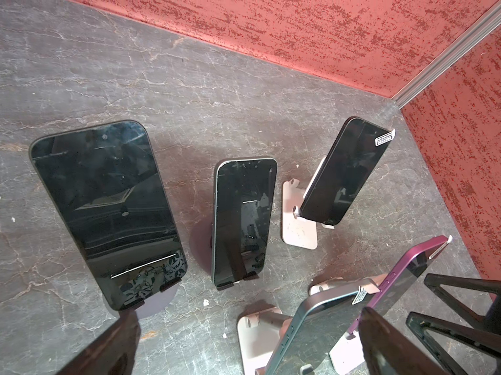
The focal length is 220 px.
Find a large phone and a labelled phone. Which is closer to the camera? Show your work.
Large phone: pixel (95, 165), depth ≈ 15.6 cm
Labelled phone: pixel (243, 176), depth ≈ 22.1 cm
Comparison: 15.6 < 22.1
Closer to the camera: large phone
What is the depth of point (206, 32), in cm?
50.3
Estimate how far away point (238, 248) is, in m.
0.25
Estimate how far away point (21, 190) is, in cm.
25.8
